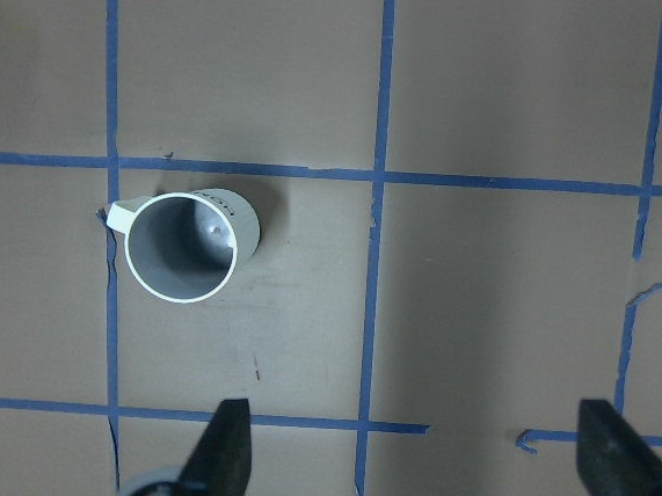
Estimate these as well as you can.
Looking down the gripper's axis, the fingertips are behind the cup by 13.1 inches.
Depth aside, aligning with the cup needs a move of 7.1 inches to the left and 0.0 inches up.
